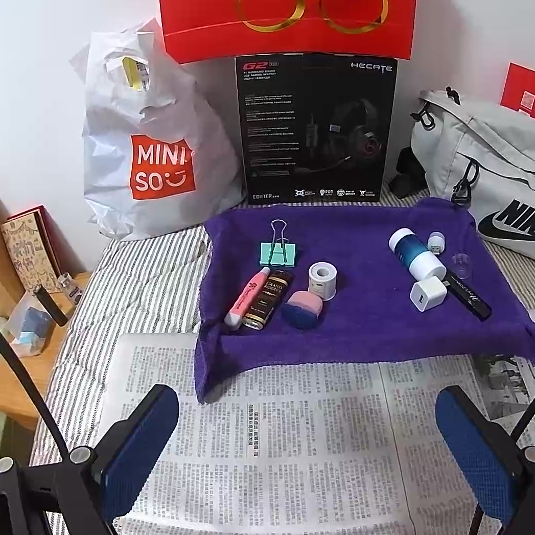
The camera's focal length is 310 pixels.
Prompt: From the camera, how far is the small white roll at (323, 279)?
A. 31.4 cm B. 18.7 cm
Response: A.

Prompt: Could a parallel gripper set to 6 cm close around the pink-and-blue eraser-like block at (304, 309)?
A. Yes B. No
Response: A.

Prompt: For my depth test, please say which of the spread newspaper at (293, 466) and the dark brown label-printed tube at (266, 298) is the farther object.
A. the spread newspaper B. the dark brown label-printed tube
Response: B.

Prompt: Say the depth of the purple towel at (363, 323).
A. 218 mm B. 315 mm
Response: B.

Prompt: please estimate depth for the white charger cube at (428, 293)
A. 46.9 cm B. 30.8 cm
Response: B.

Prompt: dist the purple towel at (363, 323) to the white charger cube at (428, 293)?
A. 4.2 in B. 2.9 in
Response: B.

